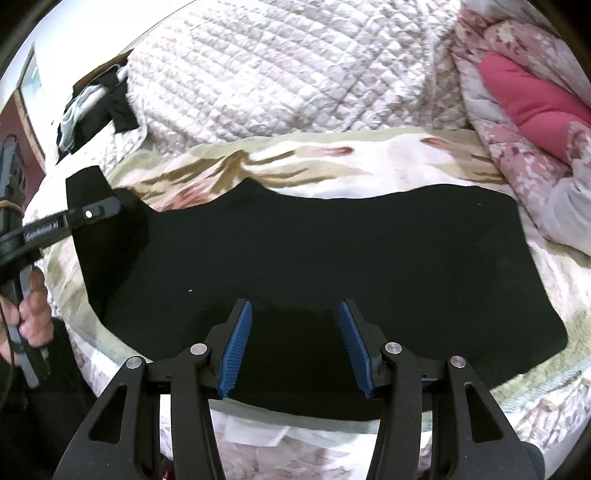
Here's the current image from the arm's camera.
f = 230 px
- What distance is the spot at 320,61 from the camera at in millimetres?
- I'd estimate 347 millimetres.
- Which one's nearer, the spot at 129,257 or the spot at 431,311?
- That would be the spot at 431,311.
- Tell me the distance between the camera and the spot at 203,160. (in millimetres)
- The camera is 450 millimetres from the spot at 203,160.
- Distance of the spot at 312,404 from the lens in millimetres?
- Roughly 116 millimetres from the viewpoint.
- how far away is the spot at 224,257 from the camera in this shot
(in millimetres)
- About 220 millimetres.
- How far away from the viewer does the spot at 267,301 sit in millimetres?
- Its depth is about 174 millimetres.
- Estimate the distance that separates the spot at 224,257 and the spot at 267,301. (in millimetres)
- 75 millimetres or so.
